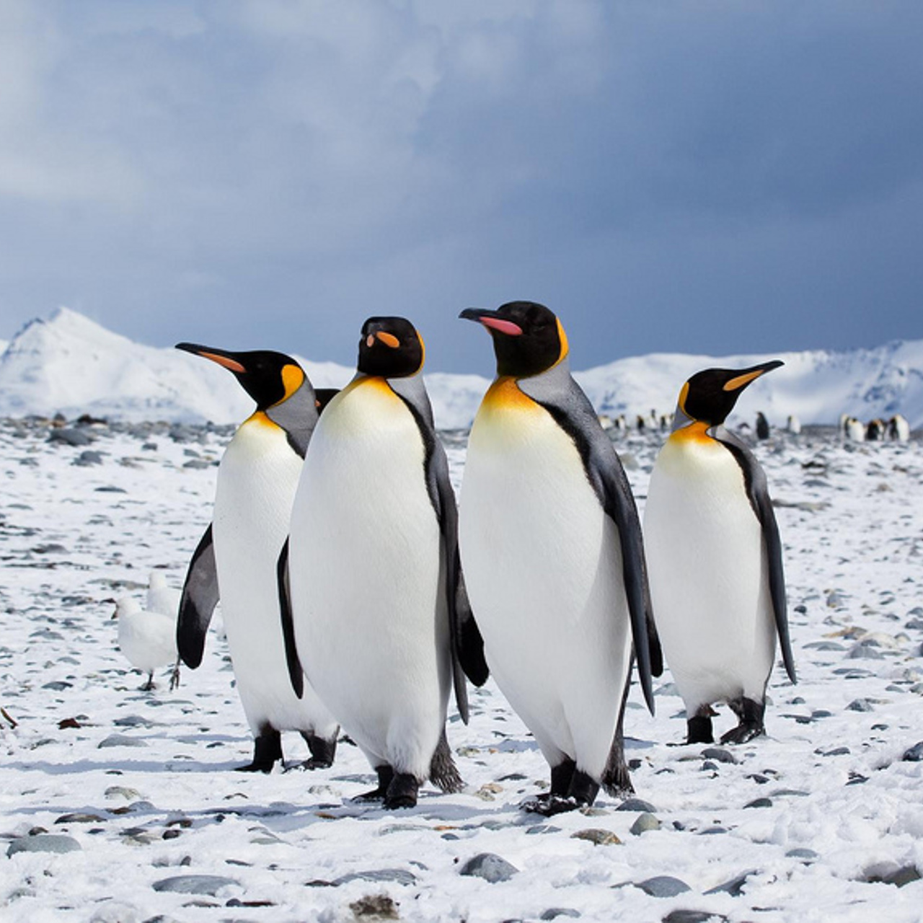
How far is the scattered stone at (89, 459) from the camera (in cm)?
3017.2
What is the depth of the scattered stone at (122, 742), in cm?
982.8
